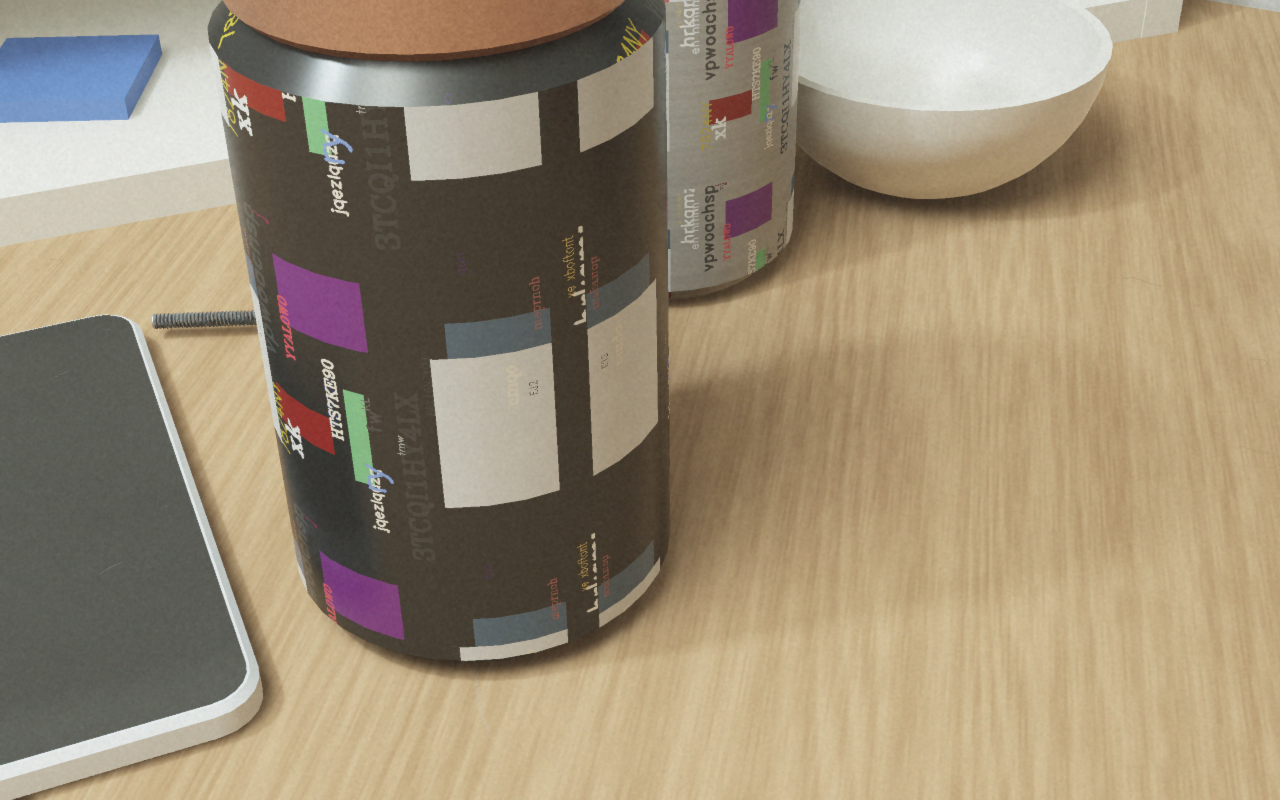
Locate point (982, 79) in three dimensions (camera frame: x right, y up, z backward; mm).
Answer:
(101, 94, -506)

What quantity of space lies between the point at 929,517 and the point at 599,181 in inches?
4.87

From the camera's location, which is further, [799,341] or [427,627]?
[799,341]

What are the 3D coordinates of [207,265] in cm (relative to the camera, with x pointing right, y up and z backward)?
(-11.3, 3.5, -45.0)

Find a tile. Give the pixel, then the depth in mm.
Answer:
(75,77), 500 mm

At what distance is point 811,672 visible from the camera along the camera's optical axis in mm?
322

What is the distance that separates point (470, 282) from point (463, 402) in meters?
0.02

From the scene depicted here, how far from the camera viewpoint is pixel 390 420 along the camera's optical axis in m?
0.29

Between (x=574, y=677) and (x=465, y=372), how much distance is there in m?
0.07

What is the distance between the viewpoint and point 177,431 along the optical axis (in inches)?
15.32

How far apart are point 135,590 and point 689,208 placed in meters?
0.16

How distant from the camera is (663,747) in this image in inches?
12.08

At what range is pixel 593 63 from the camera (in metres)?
0.26

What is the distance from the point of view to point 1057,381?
1.311 feet

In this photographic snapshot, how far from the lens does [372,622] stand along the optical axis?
318mm

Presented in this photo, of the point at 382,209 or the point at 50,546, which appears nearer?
the point at 382,209

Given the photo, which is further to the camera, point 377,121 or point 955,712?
point 955,712

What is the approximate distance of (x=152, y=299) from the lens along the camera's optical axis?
0.44 meters
